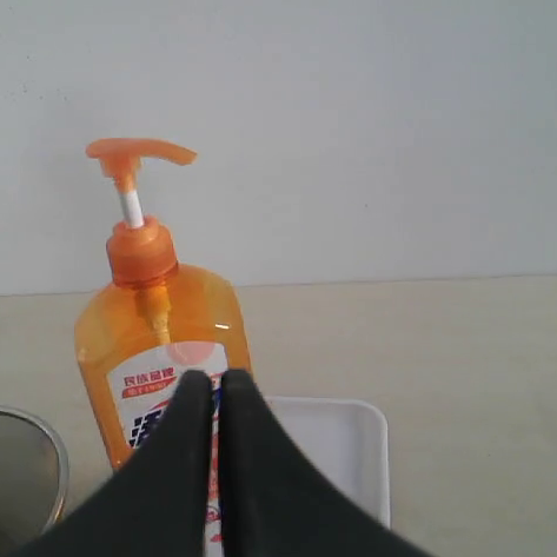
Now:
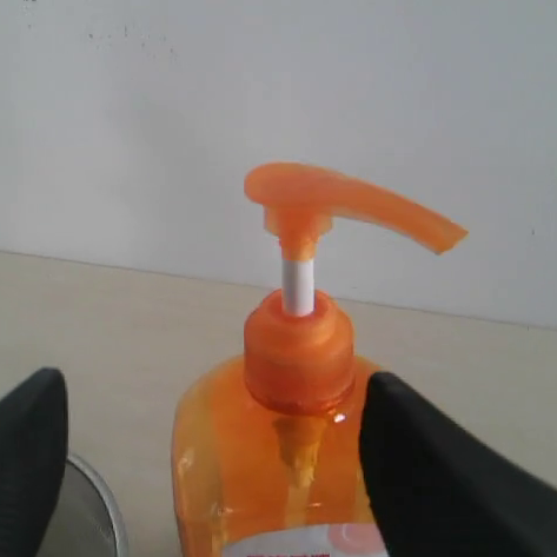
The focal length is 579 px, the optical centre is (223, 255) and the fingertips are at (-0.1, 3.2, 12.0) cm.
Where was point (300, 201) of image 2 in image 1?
[119, 152]
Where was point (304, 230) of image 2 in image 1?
[126, 171]
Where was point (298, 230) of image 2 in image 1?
[123, 172]
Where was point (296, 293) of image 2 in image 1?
[129, 214]
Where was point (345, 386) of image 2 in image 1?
[170, 267]
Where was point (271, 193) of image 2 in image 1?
[101, 151]
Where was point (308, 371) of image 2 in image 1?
[142, 257]
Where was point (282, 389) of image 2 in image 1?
[129, 273]
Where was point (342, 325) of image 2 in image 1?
[162, 232]
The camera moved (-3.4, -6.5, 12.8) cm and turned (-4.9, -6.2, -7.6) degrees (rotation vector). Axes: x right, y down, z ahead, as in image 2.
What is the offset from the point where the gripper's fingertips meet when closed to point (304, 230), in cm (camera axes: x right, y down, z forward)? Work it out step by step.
Match in image 1: (126, 171)
Lens distortion: small
With the camera's turn undone = (126, 171) rotated by (4.9, 6.2, 7.6) degrees = (204, 113)
Shift in y = 113 − 230 = -117 px
Pixels from centre = 113 − 255 = -142 px
Depth = (focal length × move down − pixels from centre × move ahead) ÷ shift = (579 × (-6.5) − (-142) × 12.8) ÷ (-117) = (-3763.5 − (-1817.6)) ÷ (-117) = -1945.9 ÷ (-117) = 16.6 cm
Right of the camera = (x − centre x) × depth ÷ focal length = (304 − 223) × 16.6 ÷ 579 = 2.3 cm
Down from the camera = (y − centre y) × depth ÷ focal length = (230 − 255) × 16.6 ÷ 579 = -0.7 cm
Offset = (right, down, depth) − fingertips = (2.3, -0.7, 16.6) − (-0.1, 3.2, 12.0) = (2.4, -3.9, 4.6) cm
Would the fingertips close on that exact spot? no
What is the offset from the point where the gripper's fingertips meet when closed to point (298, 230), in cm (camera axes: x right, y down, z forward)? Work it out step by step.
Match in image 1: (123, 172)
Lens distortion: small
With the camera's turn undone = (123, 172) rotated by (4.9, 6.2, 7.6) degrees = (200, 114)
Shift in y = 114 − 230 = -116 px
Pixels from centre = 114 − 255 = -141 px
Depth = (focal length × move down − pixels from centre × move ahead) ÷ shift = (579 × (-6.5) − (-141) × 12.8) ÷ (-116) = (-3763.5 − (-1804.8)) ÷ (-116) = -1958.7 ÷ (-116) = 16.9 cm
Right of the camera = (x − centre x) × depth ÷ focal length = (298 − 223) × 16.9 ÷ 579 = 2.2 cm
Down from the camera = (y − centre y) × depth ÷ focal length = (230 − 255) × 16.9 ÷ 579 = -0.7 cm
Offset = (right, down, depth) − fingertips = (2.2, -0.7, 16.9) − (-0.1, 3.2, 12.0) = (2.3, -3.9, 4.9) cm
Would the fingertips close on that exact spot? no
